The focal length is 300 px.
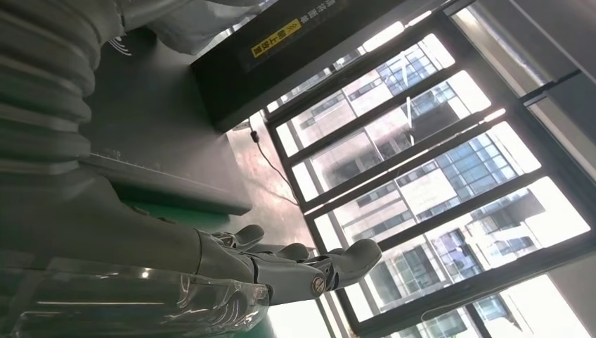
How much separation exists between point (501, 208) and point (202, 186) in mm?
2622

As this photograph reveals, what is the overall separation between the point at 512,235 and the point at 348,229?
129.8cm

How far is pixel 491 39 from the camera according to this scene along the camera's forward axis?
8.720ft

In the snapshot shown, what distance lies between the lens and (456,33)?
282.4cm

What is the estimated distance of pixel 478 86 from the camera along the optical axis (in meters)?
2.624

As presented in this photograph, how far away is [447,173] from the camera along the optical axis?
2.583m

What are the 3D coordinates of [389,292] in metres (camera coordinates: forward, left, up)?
(2.581, -0.797, -1.023)

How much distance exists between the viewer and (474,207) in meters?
2.418

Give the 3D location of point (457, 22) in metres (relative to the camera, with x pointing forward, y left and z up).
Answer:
(2.855, -1.528, 1.433)

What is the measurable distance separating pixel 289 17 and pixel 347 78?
115.61 inches

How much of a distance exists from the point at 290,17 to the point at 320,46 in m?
0.078

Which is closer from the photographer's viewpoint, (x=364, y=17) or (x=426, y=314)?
(x=364, y=17)

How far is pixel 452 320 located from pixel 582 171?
1.435 meters

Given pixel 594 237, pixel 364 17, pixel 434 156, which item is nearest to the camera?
pixel 364 17

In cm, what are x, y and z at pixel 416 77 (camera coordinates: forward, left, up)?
(292.4, -116.2, 92.1)

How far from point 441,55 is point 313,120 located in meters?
1.393

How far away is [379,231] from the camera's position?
2736mm

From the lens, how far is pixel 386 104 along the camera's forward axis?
9.694ft

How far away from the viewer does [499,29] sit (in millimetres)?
2601

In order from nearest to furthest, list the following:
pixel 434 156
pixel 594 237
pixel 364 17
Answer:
pixel 364 17, pixel 594 237, pixel 434 156

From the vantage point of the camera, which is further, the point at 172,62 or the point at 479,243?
the point at 479,243

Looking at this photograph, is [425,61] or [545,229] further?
[425,61]

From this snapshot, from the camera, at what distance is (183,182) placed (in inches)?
13.54
